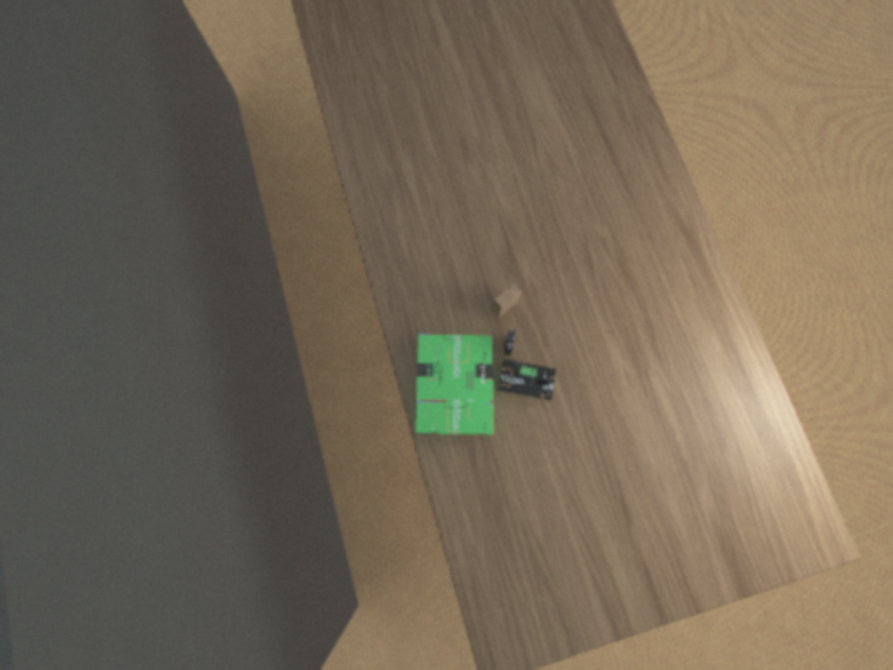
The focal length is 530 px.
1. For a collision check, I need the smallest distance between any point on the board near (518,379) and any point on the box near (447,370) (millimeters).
11 mm
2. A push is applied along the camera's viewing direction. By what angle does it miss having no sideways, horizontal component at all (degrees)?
13 degrees
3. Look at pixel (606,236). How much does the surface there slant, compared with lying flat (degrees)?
0 degrees
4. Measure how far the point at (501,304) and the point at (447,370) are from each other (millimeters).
129 mm
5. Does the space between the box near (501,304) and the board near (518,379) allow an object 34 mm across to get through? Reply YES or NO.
YES
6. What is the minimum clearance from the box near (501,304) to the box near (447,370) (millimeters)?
38 mm
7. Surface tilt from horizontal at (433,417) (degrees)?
0 degrees
